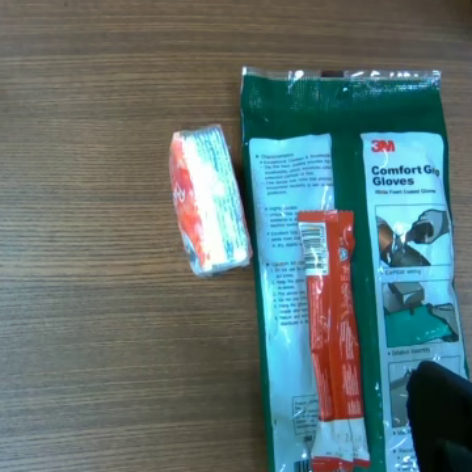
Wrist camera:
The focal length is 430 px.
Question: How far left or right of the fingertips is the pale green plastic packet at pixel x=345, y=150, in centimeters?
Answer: right: 9.6 centimeters

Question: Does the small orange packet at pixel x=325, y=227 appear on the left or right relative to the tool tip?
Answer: right

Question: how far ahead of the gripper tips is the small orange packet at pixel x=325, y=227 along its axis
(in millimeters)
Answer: 159 millimeters

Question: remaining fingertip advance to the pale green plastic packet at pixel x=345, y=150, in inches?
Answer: 7.5 inches

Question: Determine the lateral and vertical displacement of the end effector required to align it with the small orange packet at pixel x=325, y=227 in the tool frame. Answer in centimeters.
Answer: right: 8.0 centimeters / down: 3.4 centimeters

